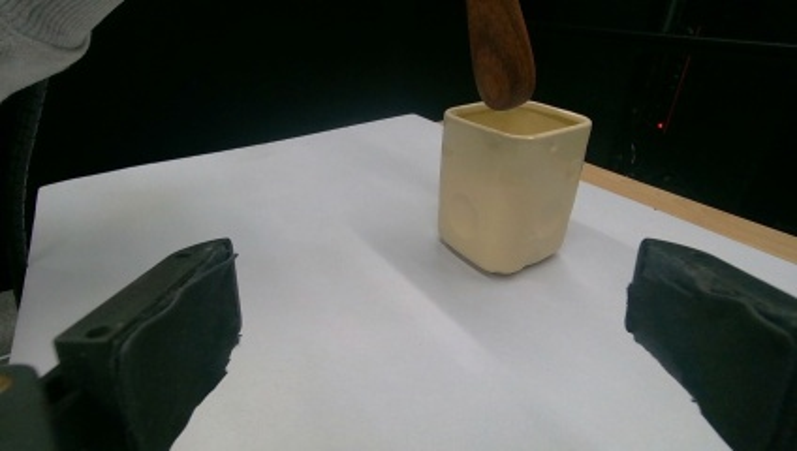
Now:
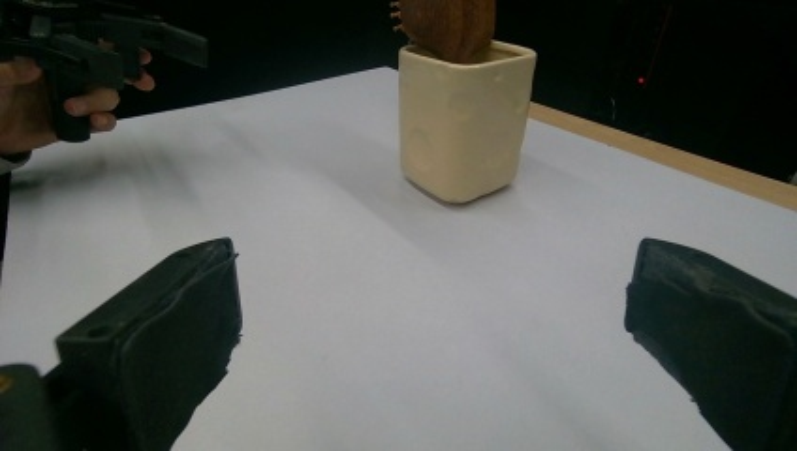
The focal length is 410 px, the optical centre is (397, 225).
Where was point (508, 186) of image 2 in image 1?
[554, 256]
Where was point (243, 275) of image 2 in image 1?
[271, 353]
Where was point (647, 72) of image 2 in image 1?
[666, 117]
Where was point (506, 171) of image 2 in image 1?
[554, 241]
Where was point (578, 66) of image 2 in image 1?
[597, 111]
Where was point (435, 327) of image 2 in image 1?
[489, 433]
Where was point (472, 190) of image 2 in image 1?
[518, 261]
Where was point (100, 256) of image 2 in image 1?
hidden
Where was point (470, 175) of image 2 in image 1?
[517, 246]
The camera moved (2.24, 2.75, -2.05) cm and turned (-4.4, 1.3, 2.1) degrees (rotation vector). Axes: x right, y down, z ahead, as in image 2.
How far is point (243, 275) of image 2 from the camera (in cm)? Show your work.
In image 1: (271, 353)
Lens distortion: small
Corrected for the turn = (271, 353) rotated by (4.4, -1.3, -2.1) degrees = (268, 325)
Shift in y = 325 - 275 = 50 px
Pixels from centre = 325 - 225 = 100 px
Depth = (focal length * move down - pixels from centre * move ahead) / shift = (410 * 2.75 - 100 * (-2.05)) / 50 = (1127.5 - (-205)) / 50 = 1332.5 / 50 = 26.6 cm
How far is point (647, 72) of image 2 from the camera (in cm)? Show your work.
In image 1: (666, 117)
Lens distortion: small
Corrected for the turn = (666, 117) rotated by (4.4, -1.3, -2.1) degrees = (654, 75)
Shift in x = 654 - 647 = 7 px, too small to triangulate
Depth by eye ≈ 173.0 cm
